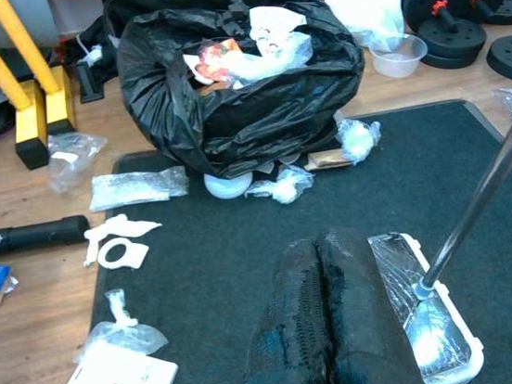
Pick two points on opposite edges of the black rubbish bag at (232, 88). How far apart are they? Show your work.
Physical span: about 47.8 cm
Edge pixels: (124, 102), (361, 73)
Span in the image = sqrt((361 - 124)^2 + (102 - 73)^2) = 239 px
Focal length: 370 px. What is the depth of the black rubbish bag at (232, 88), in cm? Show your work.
Depth = focal length * physical span / span in the image = 370 * 47.8 / 239 = 74.0 cm
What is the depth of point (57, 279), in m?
0.70
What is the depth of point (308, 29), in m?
0.85
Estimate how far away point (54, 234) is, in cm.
71.8
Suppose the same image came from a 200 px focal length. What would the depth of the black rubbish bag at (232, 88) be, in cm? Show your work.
Depth = focal length * physical span / span in the image = 200 * 47.8 / 239 = 40.0 cm
